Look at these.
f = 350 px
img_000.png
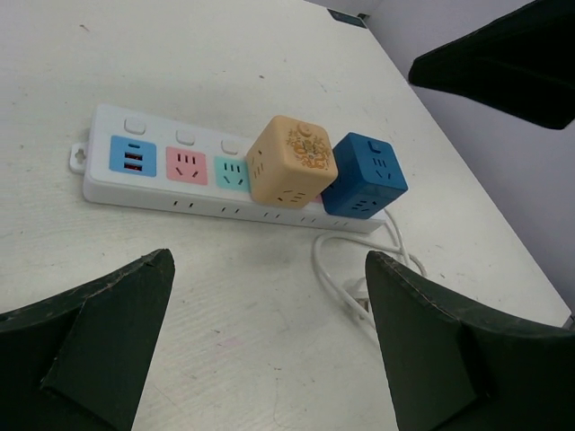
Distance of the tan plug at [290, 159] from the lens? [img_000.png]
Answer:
27.3cm
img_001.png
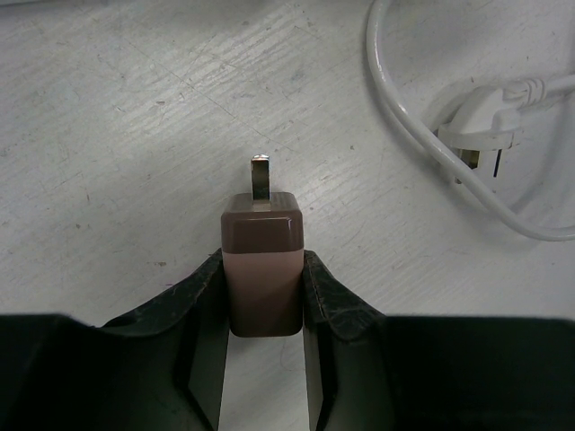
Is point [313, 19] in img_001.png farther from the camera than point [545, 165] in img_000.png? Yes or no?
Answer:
no
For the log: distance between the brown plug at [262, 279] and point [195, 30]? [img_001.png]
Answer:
9.7cm
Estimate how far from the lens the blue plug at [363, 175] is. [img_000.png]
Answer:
31.3cm
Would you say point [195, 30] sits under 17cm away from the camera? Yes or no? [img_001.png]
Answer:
yes
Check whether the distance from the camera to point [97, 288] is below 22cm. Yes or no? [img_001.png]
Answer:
yes
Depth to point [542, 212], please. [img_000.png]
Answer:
62.2cm
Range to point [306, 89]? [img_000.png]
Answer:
50.6cm
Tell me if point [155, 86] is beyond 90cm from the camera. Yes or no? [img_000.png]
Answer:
no
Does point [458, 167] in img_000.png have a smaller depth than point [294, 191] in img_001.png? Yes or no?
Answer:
no
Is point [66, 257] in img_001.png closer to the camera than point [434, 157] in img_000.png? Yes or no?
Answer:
yes
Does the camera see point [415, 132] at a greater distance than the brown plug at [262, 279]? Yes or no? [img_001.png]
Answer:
yes
